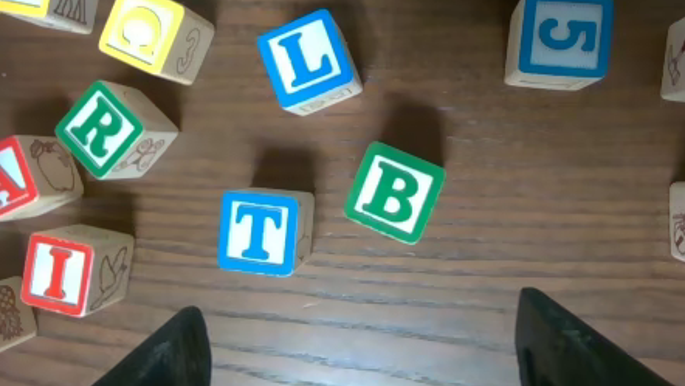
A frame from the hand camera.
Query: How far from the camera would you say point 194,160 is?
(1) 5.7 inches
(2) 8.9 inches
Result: (2) 8.9 inches
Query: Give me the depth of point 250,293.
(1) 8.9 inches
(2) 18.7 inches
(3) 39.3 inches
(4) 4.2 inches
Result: (1) 8.9 inches
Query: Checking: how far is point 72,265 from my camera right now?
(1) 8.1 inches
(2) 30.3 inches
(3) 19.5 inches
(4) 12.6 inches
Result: (1) 8.1 inches
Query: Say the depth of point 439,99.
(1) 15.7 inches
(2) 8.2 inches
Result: (2) 8.2 inches
